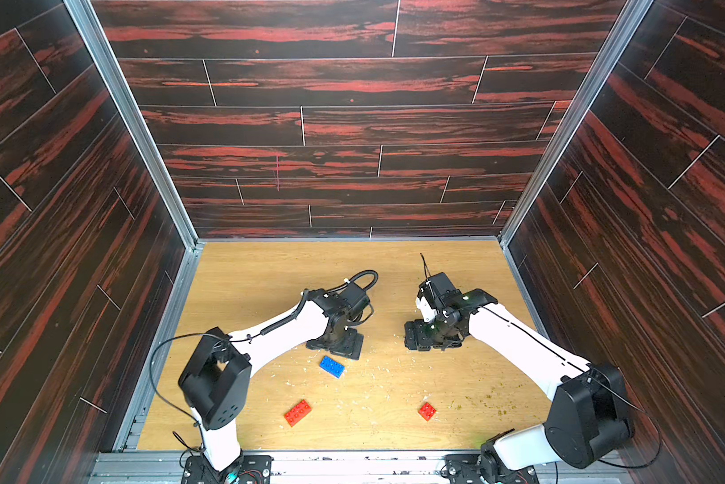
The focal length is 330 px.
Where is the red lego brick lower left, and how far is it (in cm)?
(299, 411), 82.9 cm
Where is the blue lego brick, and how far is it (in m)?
(327, 365), 0.903 m
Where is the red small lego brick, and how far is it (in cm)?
(427, 411), 82.5 cm
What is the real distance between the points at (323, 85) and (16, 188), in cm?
66.6
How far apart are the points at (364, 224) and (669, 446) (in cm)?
93.3
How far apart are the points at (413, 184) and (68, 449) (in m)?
1.112
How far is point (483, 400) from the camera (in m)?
0.860
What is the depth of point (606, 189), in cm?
78.9
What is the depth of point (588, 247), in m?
0.848
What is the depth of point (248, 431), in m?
0.815
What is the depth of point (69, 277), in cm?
69.0
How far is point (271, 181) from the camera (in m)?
1.043
